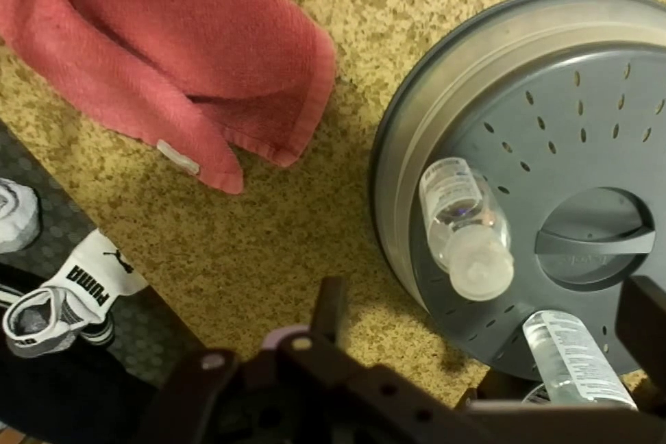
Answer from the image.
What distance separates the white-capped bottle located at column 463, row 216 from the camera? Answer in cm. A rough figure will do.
20 cm

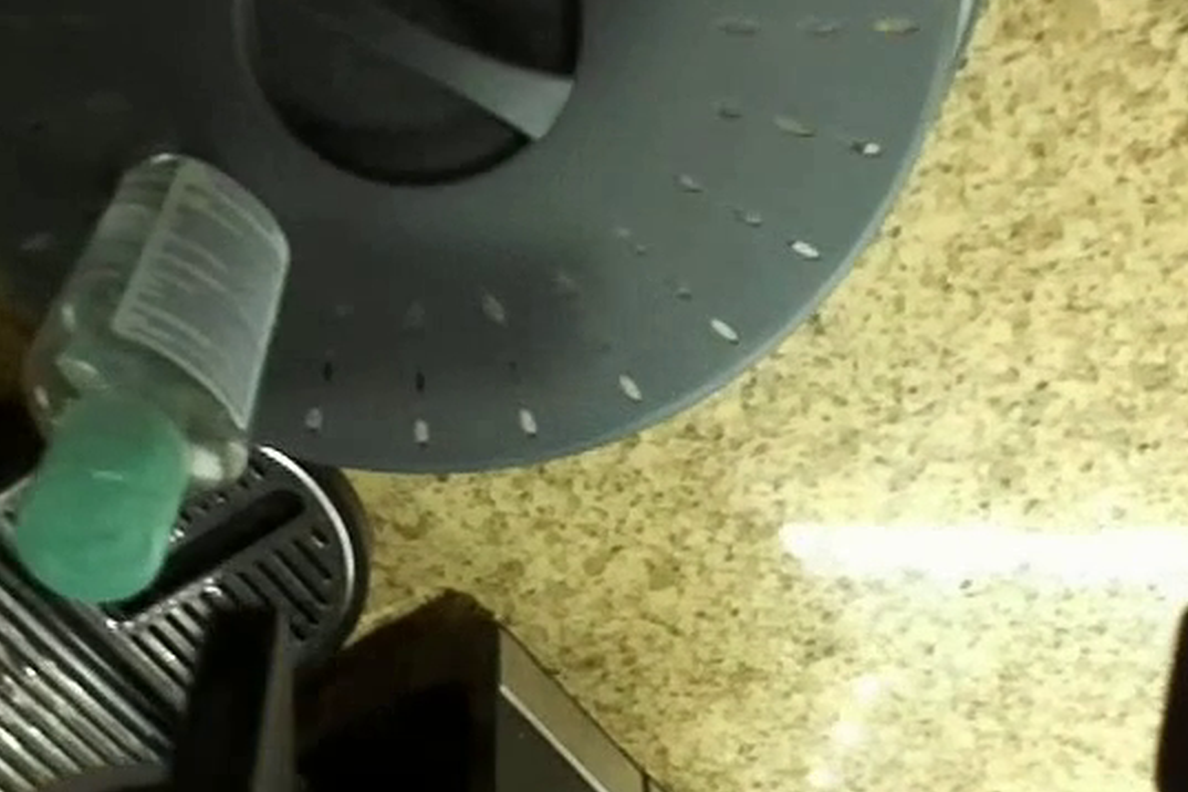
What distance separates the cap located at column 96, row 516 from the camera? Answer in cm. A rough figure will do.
24 cm

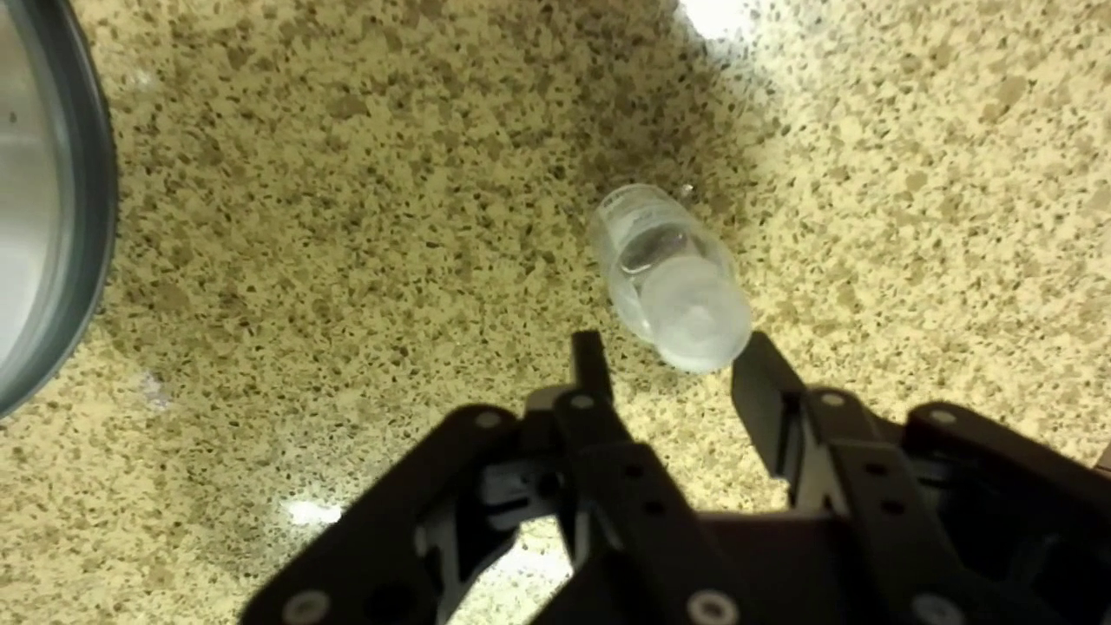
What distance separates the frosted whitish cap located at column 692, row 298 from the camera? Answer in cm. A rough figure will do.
14 cm

